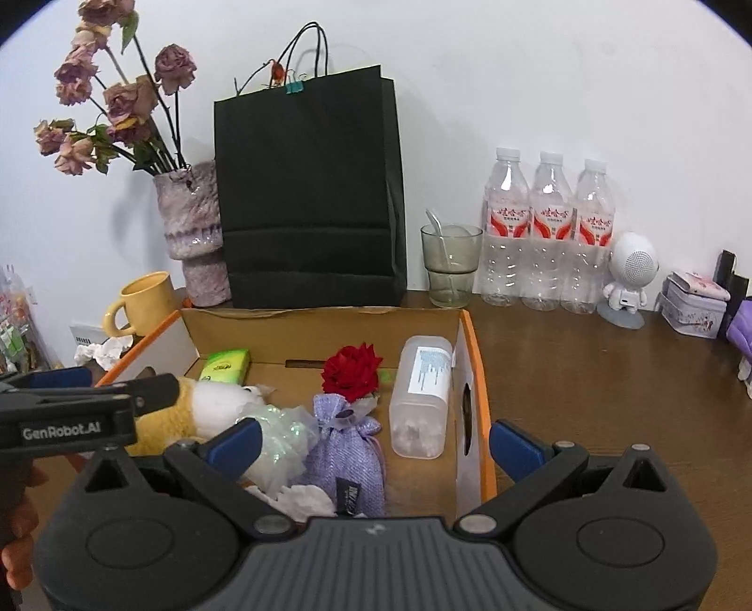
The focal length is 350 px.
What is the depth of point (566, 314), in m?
0.455
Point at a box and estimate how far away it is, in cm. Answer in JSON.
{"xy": [291, 344], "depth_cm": 37.1}
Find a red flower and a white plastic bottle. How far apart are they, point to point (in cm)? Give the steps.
Red flower: at (351, 376), depth ≈ 29.6 cm
White plastic bottle: at (505, 198), depth ≈ 40.6 cm
Gap in the image plane ≈ 28.4 cm
Depth gap = 40.6 - 29.6 = 11.0 cm
Straight-line distance = √(gap in the image plane² + depth gap²) = √(28.4² + 11.0²) = 30.5 cm
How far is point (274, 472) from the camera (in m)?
0.196
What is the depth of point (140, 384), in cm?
14.4
